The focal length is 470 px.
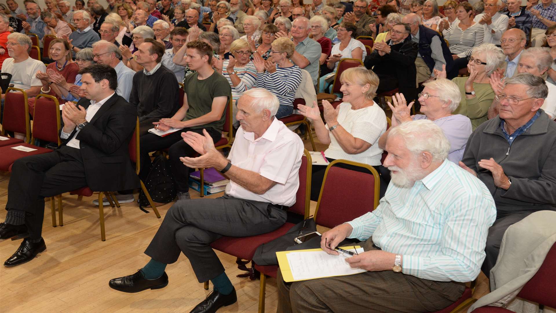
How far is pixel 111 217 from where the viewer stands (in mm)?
3578

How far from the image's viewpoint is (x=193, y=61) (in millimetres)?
3832

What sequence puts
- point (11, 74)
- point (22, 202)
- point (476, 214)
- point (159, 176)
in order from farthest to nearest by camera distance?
1. point (11, 74)
2. point (159, 176)
3. point (22, 202)
4. point (476, 214)

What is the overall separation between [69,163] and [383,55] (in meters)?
3.35

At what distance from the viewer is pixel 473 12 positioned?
7.47 meters

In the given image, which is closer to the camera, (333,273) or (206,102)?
(333,273)

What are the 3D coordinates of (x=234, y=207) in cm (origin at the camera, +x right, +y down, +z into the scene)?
(-22, 25, 233)

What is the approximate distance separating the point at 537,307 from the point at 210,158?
1603mm

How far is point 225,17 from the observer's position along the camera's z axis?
8438 mm

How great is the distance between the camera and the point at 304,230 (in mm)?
2246

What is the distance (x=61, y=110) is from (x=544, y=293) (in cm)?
338

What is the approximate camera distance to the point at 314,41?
17.7 feet

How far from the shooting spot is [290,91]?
14.1 ft

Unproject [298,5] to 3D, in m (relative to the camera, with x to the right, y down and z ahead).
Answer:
(0.38, -2.83, 8.80)

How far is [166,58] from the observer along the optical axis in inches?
213

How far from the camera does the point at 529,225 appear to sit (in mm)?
1767

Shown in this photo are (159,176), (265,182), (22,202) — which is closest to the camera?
(265,182)

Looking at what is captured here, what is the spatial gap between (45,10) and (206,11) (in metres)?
3.03

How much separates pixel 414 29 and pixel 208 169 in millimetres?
2901

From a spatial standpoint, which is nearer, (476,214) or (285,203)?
(476,214)

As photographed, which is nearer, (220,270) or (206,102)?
(220,270)

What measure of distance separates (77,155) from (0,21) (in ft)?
14.0

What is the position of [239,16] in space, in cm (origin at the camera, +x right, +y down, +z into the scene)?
(-69, -248, 835)
